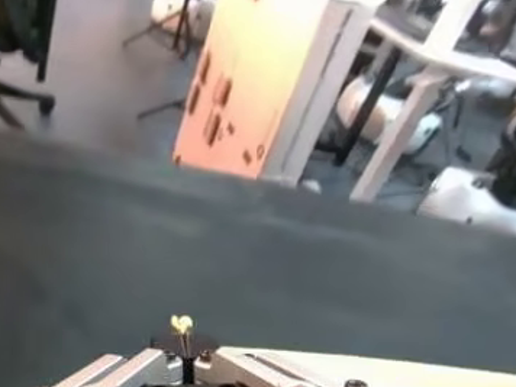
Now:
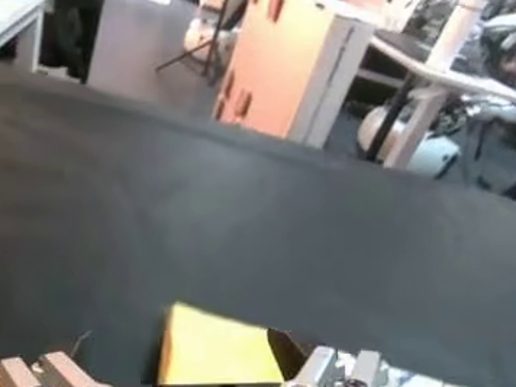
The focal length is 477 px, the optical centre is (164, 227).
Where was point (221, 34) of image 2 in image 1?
[191, 2]
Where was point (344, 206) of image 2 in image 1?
[395, 304]
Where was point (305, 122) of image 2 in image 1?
[295, 118]
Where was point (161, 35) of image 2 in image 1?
[127, 4]
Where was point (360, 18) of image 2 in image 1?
[358, 0]
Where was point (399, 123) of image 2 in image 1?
[384, 99]
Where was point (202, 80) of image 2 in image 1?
[172, 54]
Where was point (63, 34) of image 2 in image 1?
[15, 13]
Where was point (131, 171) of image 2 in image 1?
[95, 296]
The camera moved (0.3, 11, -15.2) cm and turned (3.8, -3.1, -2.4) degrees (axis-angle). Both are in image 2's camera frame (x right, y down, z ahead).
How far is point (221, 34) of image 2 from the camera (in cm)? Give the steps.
In image 1: (191, 2)
Lens distortion: small
Without the rotation = (191, 2) rotated by (-3.8, 3.1, 2.4) degrees = (224, 40)
Shift in y = 40 - 34 = 6 px, too small to triangulate
Estimated depth ≈ 360.8 cm
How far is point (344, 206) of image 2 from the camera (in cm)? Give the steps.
In image 1: (395, 304)
Lens distortion: small
Without the rotation = (395, 304) rotated by (-3.8, 3.1, 2.4) degrees = (427, 350)
Shift in y = 350 - 206 = 144 px
Pixels from centre = 350 - 227 = 123 px
Depth = (focal length * move down - pixels from centre * move ahead) / shift = (477 * 11 - 123 * (-15.2)) / 144 = (5247 - (-1869.6)) / 144 = 7116.6 / 144 = 49.4 cm
